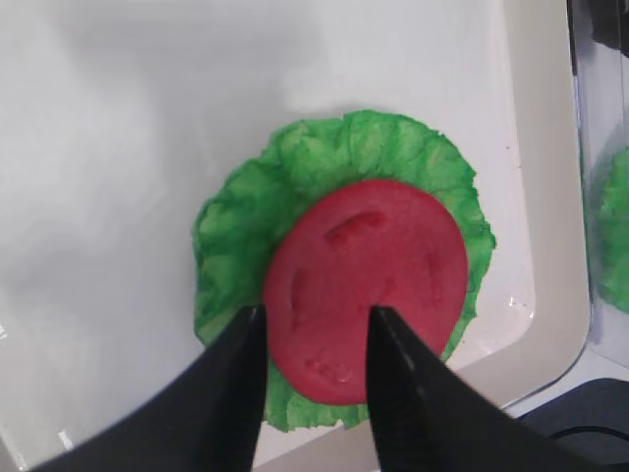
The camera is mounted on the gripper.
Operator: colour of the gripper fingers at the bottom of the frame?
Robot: Black
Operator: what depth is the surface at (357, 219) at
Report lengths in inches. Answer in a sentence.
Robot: Looking through the camera, the surface at (357, 219) is about 6 inches away.
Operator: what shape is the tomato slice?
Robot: It's a roughly round, flat disc.
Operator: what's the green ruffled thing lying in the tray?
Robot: It looks like a piece of lettuce, probably a toy one.
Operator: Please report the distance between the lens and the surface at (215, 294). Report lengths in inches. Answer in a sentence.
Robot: The distance between the camera and the surface at (215, 294) comes out to 6 inches.
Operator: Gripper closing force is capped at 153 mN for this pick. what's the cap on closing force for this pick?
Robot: 153 mN
